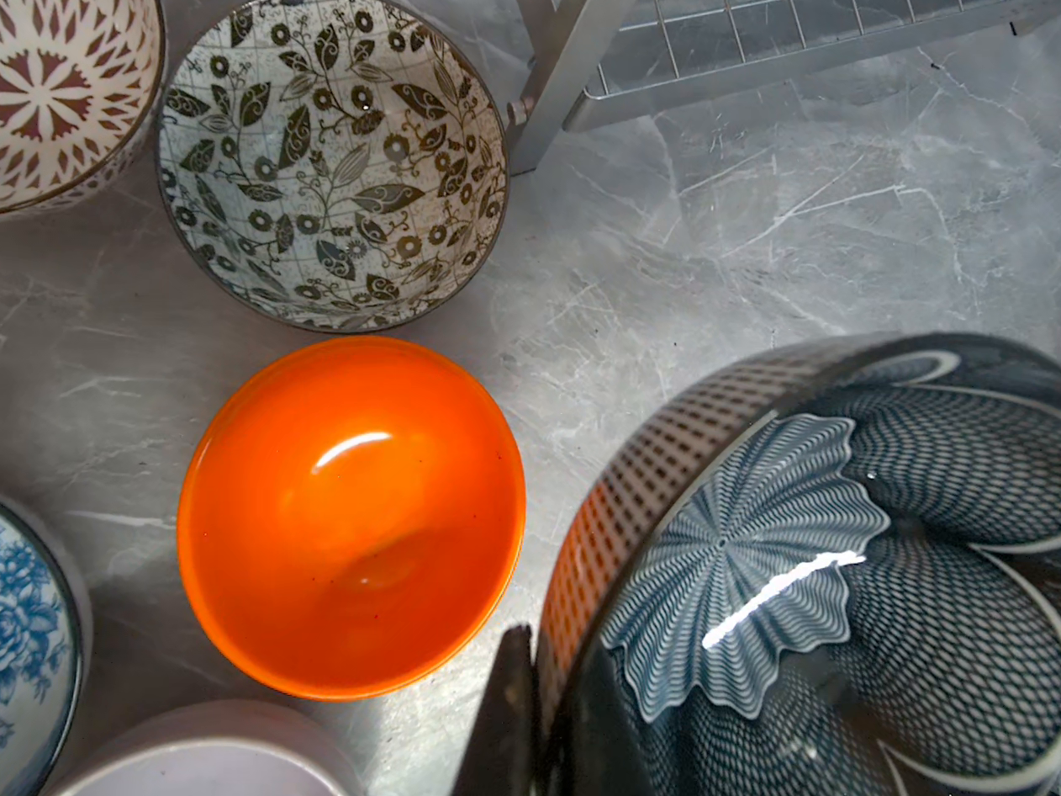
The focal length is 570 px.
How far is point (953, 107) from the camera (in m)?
0.366
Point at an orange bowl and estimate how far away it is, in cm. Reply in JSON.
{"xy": [351, 514], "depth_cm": 22.7}
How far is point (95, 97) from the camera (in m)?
0.215
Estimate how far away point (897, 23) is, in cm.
35.8
